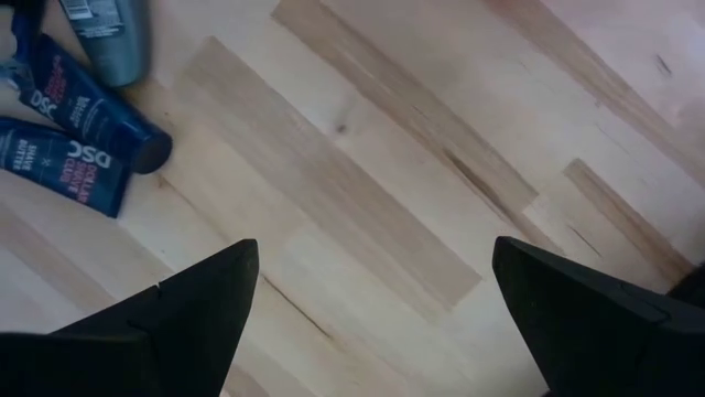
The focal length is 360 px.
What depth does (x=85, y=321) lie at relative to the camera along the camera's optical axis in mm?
61

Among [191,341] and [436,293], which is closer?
[191,341]

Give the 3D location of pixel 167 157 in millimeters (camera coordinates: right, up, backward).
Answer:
(-112, 26, -219)

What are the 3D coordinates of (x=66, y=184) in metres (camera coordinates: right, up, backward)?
(-0.173, 0.009, -0.216)

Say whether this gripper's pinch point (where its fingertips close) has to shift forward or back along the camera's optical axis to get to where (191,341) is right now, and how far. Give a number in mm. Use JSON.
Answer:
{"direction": "back", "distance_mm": 40}

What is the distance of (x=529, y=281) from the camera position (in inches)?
3.54

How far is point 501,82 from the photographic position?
0.199 meters

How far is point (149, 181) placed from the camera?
0.225 meters

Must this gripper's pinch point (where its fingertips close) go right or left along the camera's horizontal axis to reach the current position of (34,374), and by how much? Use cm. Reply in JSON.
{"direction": "left", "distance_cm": 4.5}

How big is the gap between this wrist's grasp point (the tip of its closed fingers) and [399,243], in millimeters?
111

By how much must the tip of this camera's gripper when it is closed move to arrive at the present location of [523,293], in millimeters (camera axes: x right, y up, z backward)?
(34, -6, 17)

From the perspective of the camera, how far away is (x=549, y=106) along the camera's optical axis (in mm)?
199

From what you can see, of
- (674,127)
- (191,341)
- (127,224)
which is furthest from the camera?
(127,224)

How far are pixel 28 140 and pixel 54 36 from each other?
6.4 centimetres

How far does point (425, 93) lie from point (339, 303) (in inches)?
5.41

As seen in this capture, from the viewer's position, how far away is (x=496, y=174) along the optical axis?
0.207 m

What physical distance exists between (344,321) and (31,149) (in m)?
0.214

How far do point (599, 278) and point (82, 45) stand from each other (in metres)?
0.251

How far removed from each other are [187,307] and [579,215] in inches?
8.44

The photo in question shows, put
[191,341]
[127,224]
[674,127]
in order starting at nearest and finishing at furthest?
[191,341]
[674,127]
[127,224]

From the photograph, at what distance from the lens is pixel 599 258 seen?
0.208 meters

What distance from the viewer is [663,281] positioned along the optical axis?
0.206m

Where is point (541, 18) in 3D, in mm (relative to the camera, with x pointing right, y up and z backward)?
(103, 98, -192)

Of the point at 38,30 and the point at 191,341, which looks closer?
the point at 191,341

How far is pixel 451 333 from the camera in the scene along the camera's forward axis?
0.223 meters

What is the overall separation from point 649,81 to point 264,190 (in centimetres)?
22.4
